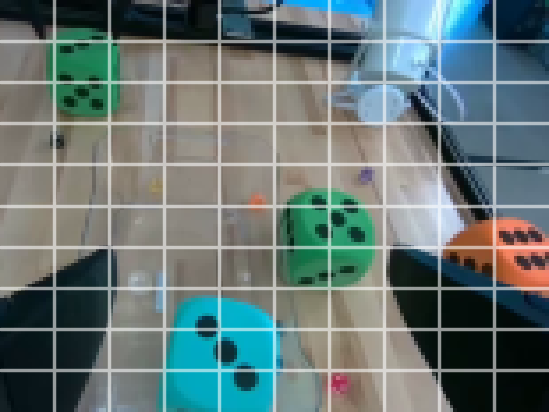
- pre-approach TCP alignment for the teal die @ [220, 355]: left: 16 millimetres; down: 132 millimetres
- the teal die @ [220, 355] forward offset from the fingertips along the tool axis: 110 millimetres
